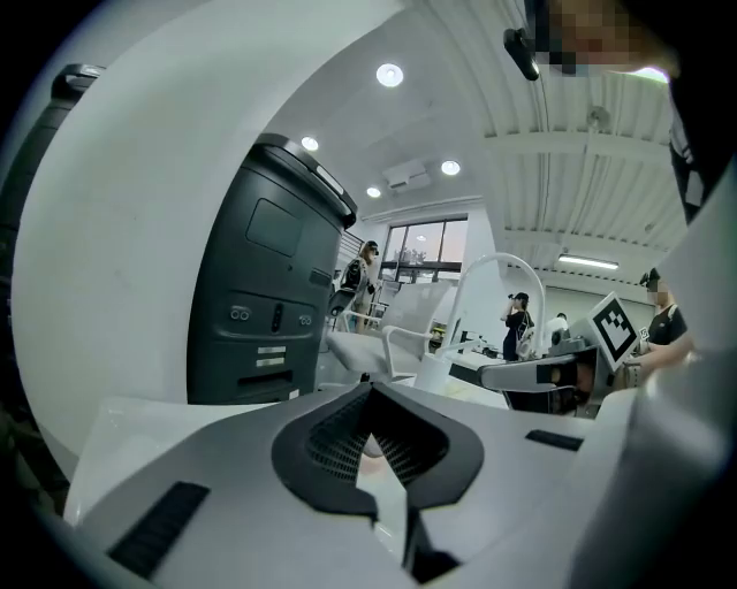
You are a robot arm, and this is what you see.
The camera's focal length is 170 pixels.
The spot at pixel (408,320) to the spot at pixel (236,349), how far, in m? Around 0.852m.
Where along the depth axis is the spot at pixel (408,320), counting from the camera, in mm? Around 1006mm.
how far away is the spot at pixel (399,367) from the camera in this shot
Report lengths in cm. Around 70.0cm.
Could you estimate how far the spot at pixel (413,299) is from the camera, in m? Around 1.098m.
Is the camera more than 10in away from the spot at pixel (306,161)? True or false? True.
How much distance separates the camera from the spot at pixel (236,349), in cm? Around 38.5cm.
